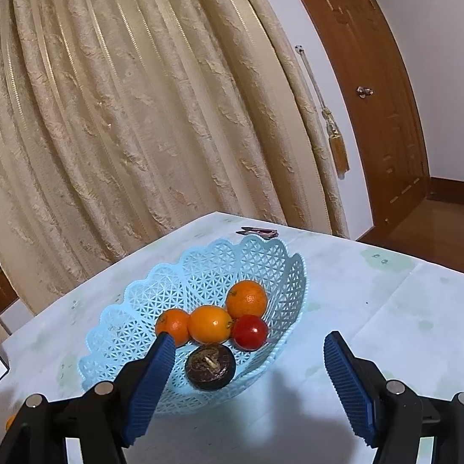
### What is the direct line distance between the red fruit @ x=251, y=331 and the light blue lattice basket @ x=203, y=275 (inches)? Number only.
4.6

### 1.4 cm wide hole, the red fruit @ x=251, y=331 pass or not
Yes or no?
No

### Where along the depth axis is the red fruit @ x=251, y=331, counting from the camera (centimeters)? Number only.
20.0

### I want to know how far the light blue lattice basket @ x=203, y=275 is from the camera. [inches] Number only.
11.7

